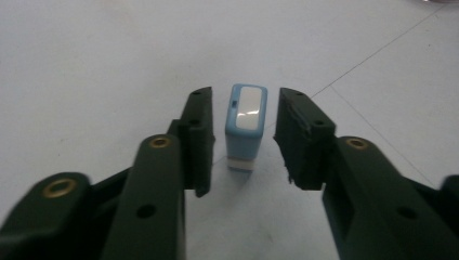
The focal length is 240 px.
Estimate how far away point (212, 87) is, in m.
0.160
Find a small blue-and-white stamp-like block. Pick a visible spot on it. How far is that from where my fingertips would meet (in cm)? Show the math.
Where the fingertips would meet: at (239, 119), depth ≈ 10.8 cm
Small blue-and-white stamp-like block: at (244, 128), depth ≈ 8.5 cm
Ahead = object depth − fingertip depth = 8.5 − 10.8 = -2.3 cm
Right of the fingertips ≈ 0.1 cm
Down from the fingertips ≈ 0.4 cm
Distance = √(ahead² + right² + down²) = √((-2.3)² + 0.1² + 0.4²) = 2.3 cm
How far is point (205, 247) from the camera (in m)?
0.123
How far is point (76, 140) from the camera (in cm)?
14.6
